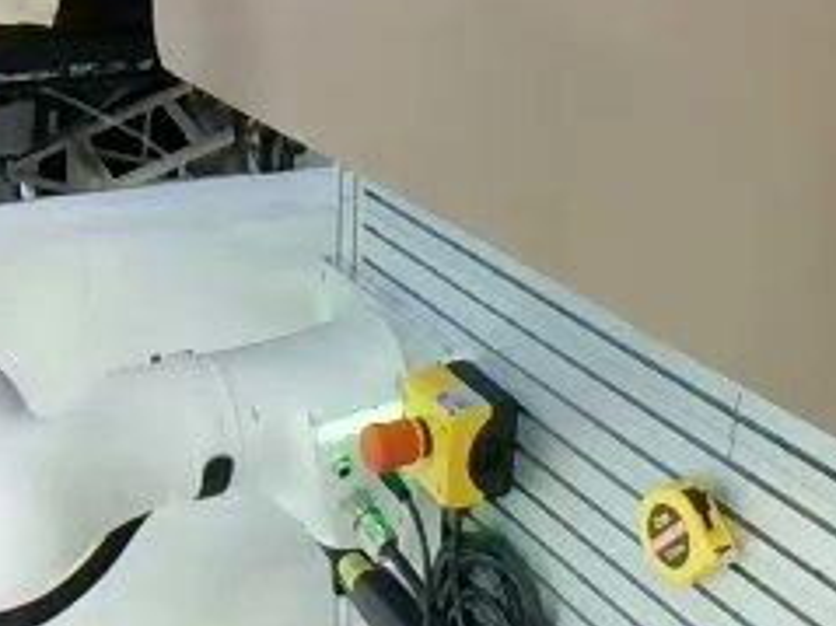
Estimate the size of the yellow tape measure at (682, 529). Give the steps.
Real size ≈ 6.0 cm
Opposite edges: (660, 487), (708, 576)
Apparent size = √((708 - 660)² + (576 - 487)²) = 101 px
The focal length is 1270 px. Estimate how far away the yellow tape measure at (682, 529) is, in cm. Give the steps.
Distance from the camera = focal length · real size / apparent size = 1270 · 6.0 / 101 = 75.4 cm
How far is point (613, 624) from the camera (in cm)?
84.9
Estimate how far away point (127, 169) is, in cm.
372.7
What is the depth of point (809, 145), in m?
0.436
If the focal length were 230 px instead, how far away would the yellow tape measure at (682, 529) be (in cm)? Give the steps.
Distance from the camera = focal length · real size / apparent size = 230 · 6.0 / 101 = 13.7 cm
